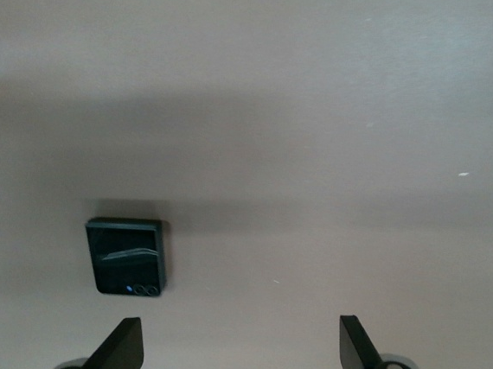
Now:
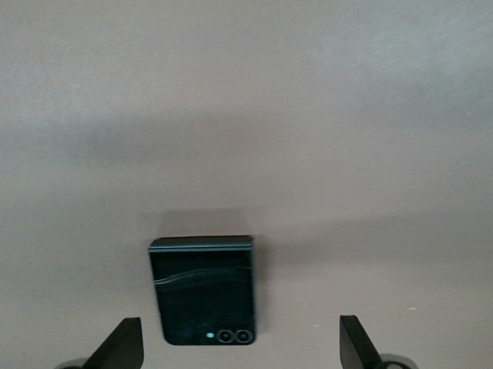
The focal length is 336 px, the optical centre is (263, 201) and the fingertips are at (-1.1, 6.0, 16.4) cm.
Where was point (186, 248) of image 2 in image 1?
[111, 226]
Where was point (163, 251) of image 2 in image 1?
[96, 226]
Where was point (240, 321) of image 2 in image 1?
[150, 280]
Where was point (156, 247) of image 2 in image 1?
[91, 223]
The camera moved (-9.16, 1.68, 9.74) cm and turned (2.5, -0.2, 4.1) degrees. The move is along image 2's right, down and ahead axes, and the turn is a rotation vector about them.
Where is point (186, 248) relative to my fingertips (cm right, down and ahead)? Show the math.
Match in image 1: (111, 226)
Lens distortion: small
Without the rotation = (111, 226) rotated by (-2.5, 0.2, -4.1) degrees = (114, 252)
Parallax in x = 114 - 186 = -72 px
Pixels from centre = 114 - 263 = -149 px
Depth = (focal length * move right - pixels from centre * move ahead) / parallax = (336 * (-9.16) - (-149) * 9.74) / (-72) = (-3077.76 - (-1451.26)) / (-72) = -1626.5 / (-72) = 22.6 cm
Right of the camera = (x - centre x) * depth / focal length = (186 - 263) * 22.6 / 336 = -5.2 cm
Down from the camera = (y - centre y) * depth / focal length = (248 - 201) * 22.6 / 336 = 3.2 cm
Offset = (right, down, depth) - fingertips = (-5.2, 3.2, 22.6) - (-1.1, 6.0, 16.4) = (-4.1, -2.8, 6.2) cm
Between the fingers? no
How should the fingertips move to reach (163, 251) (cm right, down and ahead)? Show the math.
Match in image 1: (96, 226)
Lens distortion: small
Without the rotation = (96, 226) rotated by (-2.5, 0.2, -4.1) degrees = (99, 253)
Parallax in x = 99 - 163 = -64 px
Pixels from centre = 99 - 263 = -164 px
Depth = (focal length * move right - pixels from centre * move ahead) / parallax = (336 * (-9.16) - (-164) * 9.74) / (-64) = (-3077.76 - (-1597.36)) / (-64) = -1480.4 / (-64) = 23.1 cm
Right of the camera = (x - centre x) * depth / focal length = (163 - 263) * 23.1 / 336 = -6.9 cm
Down from the camera = (y - centre y) * depth / focal length = (251 - 201) * 23.1 / 336 = 3.4 cm
Offset = (right, down, depth) - fingertips = (-6.9, 3.4, 23.1) - (-1.1, 6.0, 16.4) = (-5.8, -2.6, 6.7) cm
Between the fingers? no
